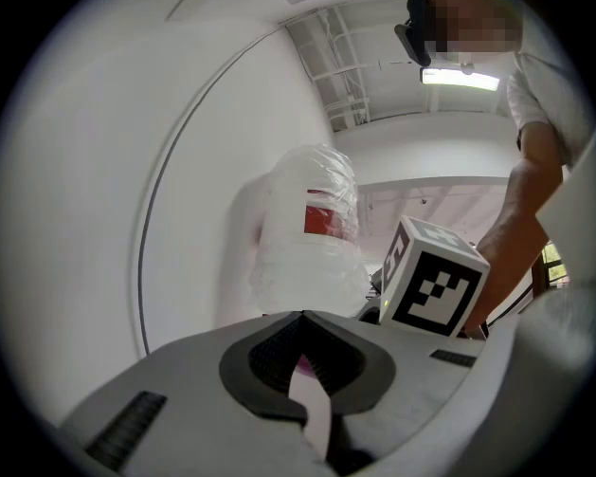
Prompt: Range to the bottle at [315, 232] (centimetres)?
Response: 26.8 centimeters

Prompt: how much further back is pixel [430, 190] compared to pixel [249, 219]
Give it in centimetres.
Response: 228.8 centimeters

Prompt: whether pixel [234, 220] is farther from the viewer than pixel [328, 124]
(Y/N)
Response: N

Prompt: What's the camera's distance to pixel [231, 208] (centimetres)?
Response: 31.3 centimeters

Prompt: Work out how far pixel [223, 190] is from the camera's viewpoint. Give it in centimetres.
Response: 29.3 centimeters

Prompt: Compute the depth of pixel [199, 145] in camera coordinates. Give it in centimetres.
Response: 23.0 centimeters

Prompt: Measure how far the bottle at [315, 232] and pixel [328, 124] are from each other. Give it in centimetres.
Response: 211.0 centimeters

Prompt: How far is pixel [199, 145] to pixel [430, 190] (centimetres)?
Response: 434.3 centimeters

